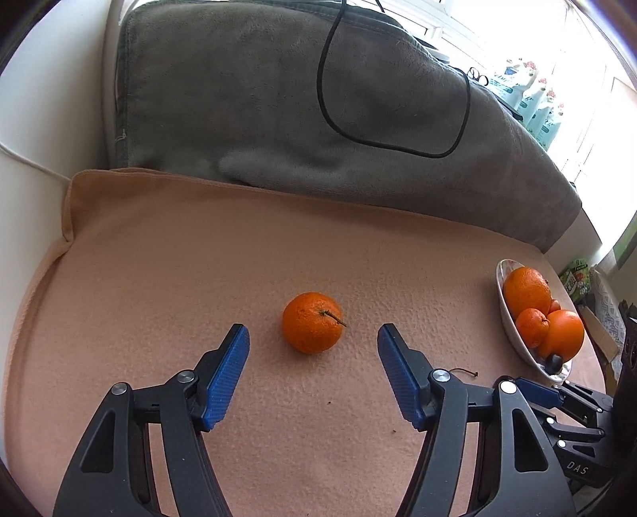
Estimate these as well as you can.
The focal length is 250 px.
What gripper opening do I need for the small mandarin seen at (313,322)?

Approximately 37 mm.

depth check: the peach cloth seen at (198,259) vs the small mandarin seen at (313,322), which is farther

The peach cloth.

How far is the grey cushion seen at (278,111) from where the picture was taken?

Approximately 178 mm.

